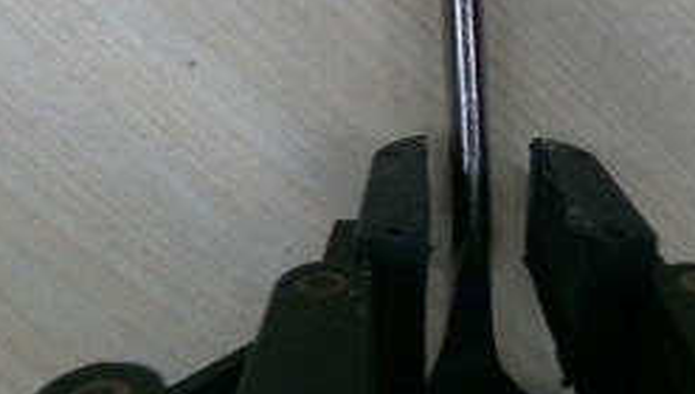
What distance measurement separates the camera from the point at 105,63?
11.3cm

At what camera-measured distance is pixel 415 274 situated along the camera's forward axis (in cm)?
7.3

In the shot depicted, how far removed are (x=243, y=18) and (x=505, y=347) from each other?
7.8cm

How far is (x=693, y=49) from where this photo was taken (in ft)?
0.358

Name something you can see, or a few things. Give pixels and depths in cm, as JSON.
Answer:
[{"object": "spoon", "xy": [460, 97], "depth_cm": 8.9}]

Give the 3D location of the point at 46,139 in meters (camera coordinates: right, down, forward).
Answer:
(-0.054, -0.011, 0.117)

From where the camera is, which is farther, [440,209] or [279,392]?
[440,209]

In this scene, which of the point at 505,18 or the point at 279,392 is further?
the point at 505,18

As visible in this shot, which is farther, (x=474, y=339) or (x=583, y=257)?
(x=474, y=339)

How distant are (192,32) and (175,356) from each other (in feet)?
0.207

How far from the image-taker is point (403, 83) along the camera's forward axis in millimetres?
113

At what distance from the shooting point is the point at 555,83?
111mm

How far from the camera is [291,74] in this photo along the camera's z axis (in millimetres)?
113

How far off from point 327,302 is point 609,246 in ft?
0.111

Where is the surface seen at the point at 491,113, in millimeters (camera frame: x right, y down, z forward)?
(27, -16, 114)

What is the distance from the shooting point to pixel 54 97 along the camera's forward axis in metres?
0.115

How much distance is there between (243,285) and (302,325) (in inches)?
2.36

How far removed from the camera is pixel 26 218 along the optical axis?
121mm
